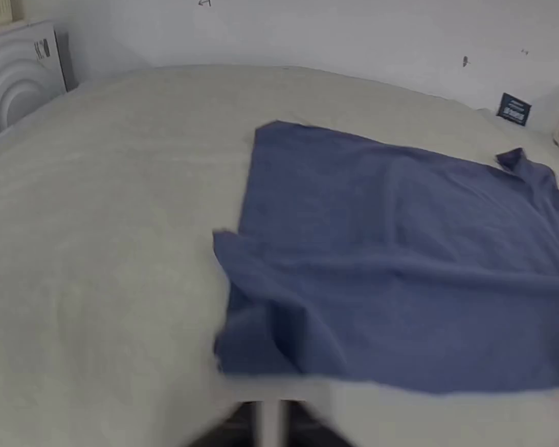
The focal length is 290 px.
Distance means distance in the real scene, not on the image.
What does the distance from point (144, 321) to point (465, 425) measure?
0.775ft

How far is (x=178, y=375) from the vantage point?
156mm

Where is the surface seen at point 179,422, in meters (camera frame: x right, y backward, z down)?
(-0.057, -0.133, 0.113)

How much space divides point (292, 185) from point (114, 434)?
0.278 meters

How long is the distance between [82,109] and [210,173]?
1.620 feet

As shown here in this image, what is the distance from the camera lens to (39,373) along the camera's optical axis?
13.9 cm

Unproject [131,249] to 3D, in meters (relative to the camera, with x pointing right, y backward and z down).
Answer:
(-0.129, -0.233, 0.019)

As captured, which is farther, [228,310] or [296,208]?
[296,208]

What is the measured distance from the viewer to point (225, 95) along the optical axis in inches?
22.64

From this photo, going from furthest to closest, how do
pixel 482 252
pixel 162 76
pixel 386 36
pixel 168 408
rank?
pixel 386 36
pixel 162 76
pixel 482 252
pixel 168 408

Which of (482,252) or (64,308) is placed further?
(482,252)

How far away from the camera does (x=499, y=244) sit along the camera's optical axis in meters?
0.283

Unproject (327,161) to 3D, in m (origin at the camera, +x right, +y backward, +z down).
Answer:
(0.061, -0.365, -0.079)

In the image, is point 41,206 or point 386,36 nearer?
point 41,206

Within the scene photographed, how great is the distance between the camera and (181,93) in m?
0.587

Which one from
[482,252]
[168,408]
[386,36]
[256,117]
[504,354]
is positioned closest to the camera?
[168,408]

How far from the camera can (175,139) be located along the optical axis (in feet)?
1.304

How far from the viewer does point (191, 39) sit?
0.963 metres

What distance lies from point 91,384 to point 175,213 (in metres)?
0.173

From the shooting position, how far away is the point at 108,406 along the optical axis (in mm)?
133

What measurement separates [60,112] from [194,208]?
0.597 meters

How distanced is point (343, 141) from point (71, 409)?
435 mm

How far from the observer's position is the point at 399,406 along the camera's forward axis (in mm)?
149
